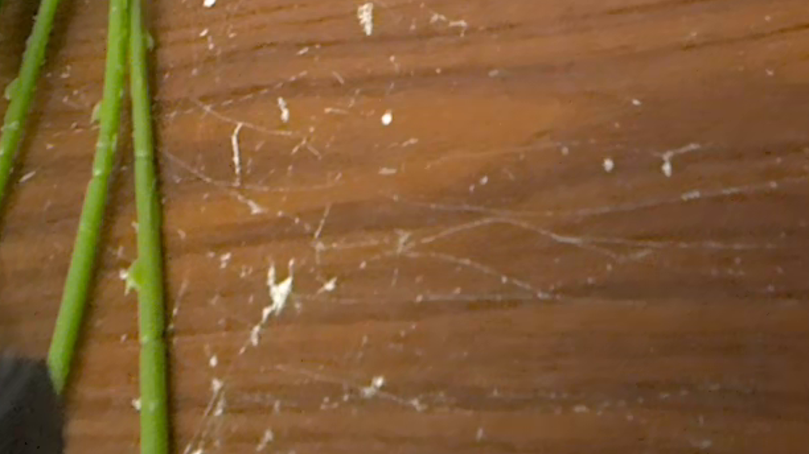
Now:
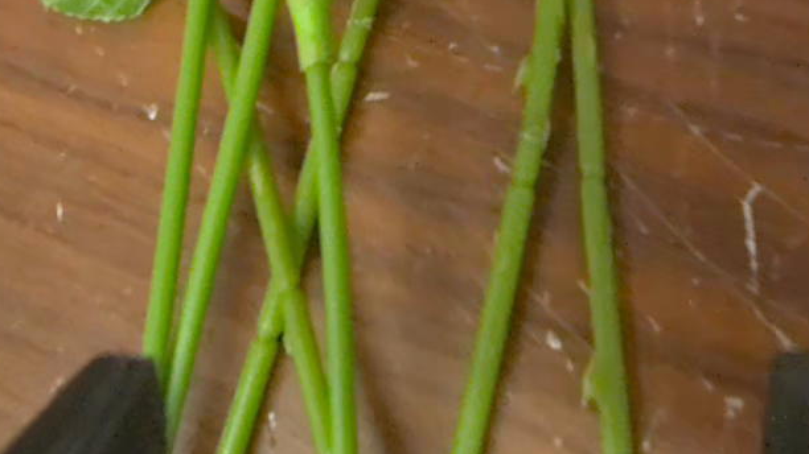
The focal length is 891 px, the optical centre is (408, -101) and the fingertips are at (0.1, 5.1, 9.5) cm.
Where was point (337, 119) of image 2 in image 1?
out of view
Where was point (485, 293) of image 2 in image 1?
[74, 252]
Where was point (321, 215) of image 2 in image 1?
out of view
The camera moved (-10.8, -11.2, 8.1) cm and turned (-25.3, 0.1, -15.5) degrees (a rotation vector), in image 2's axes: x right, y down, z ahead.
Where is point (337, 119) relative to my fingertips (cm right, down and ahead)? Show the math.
In image 1: out of view, so can't triangulate
Estimated depth ≈ 18.2 cm
Right of the camera ≈ -1.4 cm
Down from the camera ≈ 4.2 cm
From the fingertips = (right, down, depth) - fingertips = (-1.4, 4.2, 18.2) - (0.1, 5.1, 9.5) = (-1.5, -0.9, 8.7) cm
Between the fingers? no
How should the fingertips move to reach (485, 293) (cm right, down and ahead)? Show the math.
In image 1: (74, 252)
Lens distortion: small
Corrected for the turn = (74, 252) rotated by (25.3, -0.1, 15.5) degrees = (62, -250)
Disparity in y = -250 - 293 = -543 px
Pixels from centre = -250 - (-101) = -149 px
Depth = (focal length * move down - pixels from centre * move ahead) / disparity = (891 * (-11.2) - (-149) * 8.1) / (-543) = (-9979.2 - (-1206.9)) / (-543) = -8772.3 / (-543) = 16.2 cm
Right of the camera ≈ 1.4 cm
Down from the camera ≈ 6.7 cm
From the fingertips = (right, down, depth) - fingertips = (1.4, 6.7, 16.2) - (0.1, 5.1, 9.5) = (1.3, 1.6, 6.7) cm
Between the fingers? no
